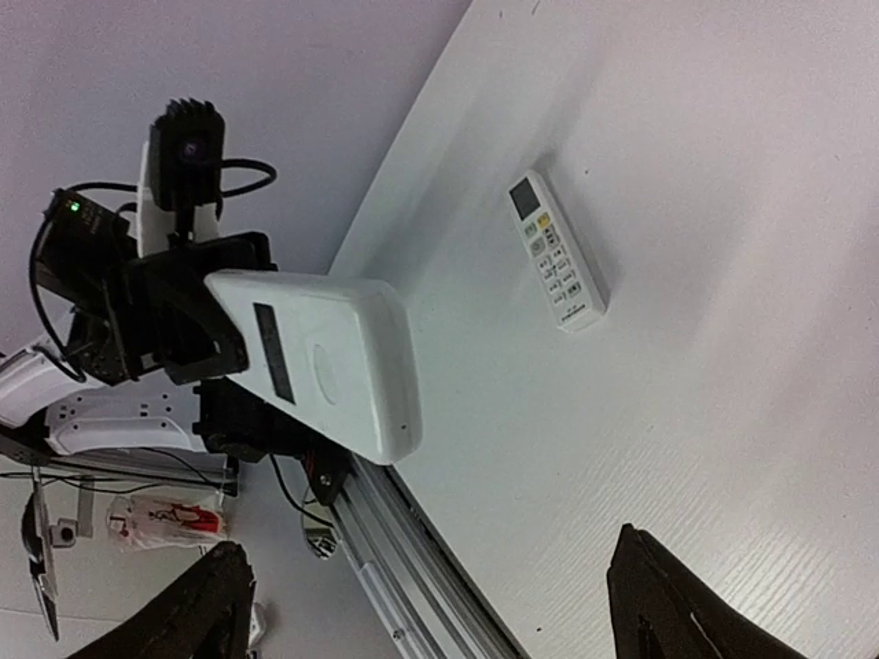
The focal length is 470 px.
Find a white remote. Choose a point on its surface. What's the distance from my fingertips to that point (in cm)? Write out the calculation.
Where the fingertips would meet: at (426, 571), depth ≈ 9.3 cm
White remote: at (574, 301), depth ≈ 32.5 cm
Forward = object depth - fingertip depth = 32.5 - 9.3 = 23.2 cm
Right of the fingertips ≈ 10.3 cm
Down from the fingertips ≈ -7.3 cm
Distance = √(forward² + right² + down²) = √(23.2² + 10.3² + (-7.3)²) = 26.4 cm
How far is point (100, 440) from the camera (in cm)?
42.7
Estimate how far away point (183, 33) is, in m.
0.434
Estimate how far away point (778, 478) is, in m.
0.208
